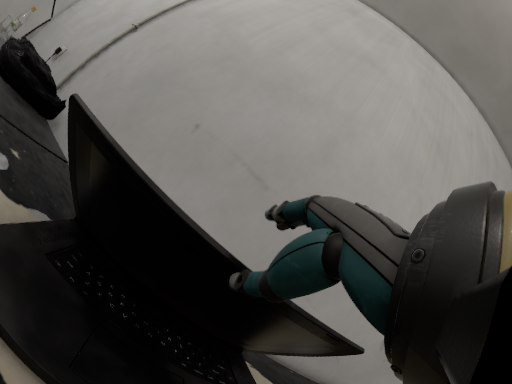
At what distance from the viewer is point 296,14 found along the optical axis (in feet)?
2.682

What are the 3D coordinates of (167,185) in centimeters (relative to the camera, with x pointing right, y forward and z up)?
(-23.3, 52.5, 1.7)

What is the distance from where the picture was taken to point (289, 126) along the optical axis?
613mm

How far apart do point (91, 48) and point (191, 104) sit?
734 mm

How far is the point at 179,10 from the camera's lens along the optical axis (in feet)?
2.442

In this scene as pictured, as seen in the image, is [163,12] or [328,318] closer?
[328,318]

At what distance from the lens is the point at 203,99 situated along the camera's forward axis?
1.986 ft

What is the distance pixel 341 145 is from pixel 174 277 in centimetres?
59.9

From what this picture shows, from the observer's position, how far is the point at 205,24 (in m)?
0.718

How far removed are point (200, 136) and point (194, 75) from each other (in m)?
0.253

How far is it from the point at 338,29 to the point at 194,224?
121.2cm

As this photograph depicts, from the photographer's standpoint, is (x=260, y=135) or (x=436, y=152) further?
(x=436, y=152)

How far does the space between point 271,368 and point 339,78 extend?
0.960 m

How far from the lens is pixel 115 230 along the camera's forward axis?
19.4 centimetres

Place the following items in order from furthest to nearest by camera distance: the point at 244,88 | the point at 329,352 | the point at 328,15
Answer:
the point at 328,15 → the point at 244,88 → the point at 329,352

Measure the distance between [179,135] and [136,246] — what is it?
1.454ft

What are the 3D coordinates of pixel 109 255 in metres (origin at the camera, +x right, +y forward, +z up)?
(-0.233, 0.271, -0.101)

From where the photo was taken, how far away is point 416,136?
0.691m

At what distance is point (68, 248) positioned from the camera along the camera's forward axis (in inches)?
7.47

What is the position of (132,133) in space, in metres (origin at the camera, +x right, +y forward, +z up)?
(-0.373, 0.551, 0.177)

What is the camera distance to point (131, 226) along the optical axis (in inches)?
6.60

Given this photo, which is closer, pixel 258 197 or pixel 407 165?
pixel 258 197

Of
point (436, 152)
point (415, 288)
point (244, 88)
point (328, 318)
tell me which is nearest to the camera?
point (415, 288)
